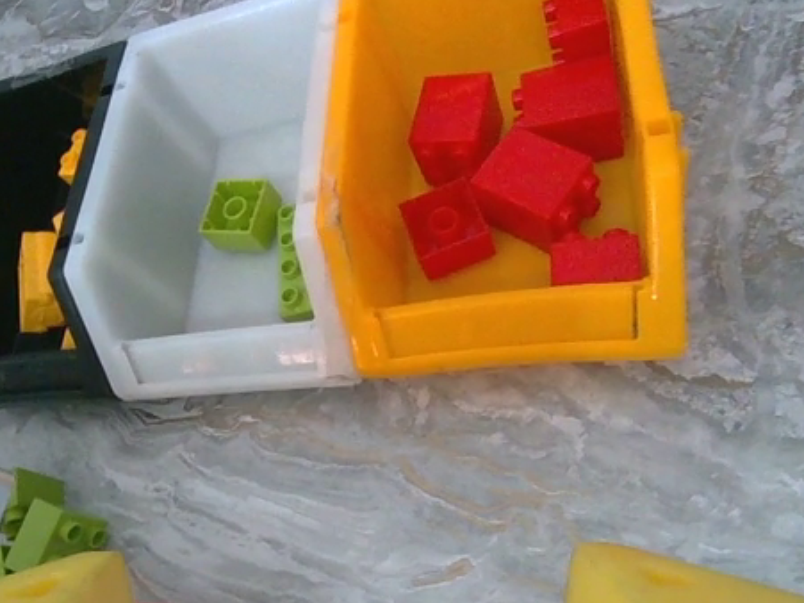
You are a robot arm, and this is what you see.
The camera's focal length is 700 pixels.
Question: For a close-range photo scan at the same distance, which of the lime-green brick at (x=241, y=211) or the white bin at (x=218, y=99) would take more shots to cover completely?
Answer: the white bin

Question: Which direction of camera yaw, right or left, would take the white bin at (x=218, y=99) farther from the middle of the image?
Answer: right

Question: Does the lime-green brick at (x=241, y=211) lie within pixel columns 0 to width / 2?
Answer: yes

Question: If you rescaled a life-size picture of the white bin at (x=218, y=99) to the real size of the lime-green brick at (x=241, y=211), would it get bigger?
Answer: no

